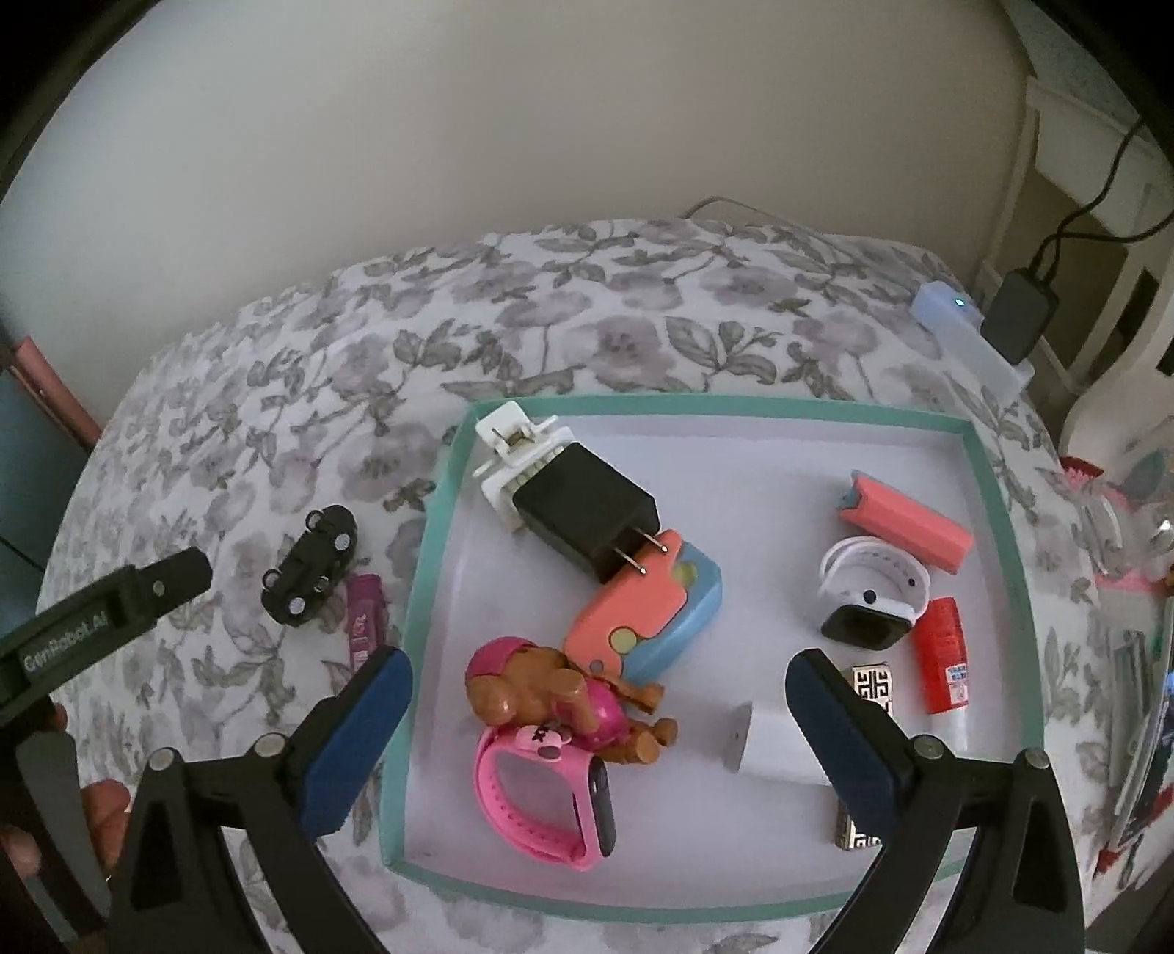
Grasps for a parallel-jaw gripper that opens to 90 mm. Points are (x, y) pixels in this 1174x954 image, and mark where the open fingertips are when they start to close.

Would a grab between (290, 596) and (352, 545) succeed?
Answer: No

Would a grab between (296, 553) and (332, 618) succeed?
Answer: Yes

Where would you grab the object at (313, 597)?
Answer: [[278, 627], [352, 505]]

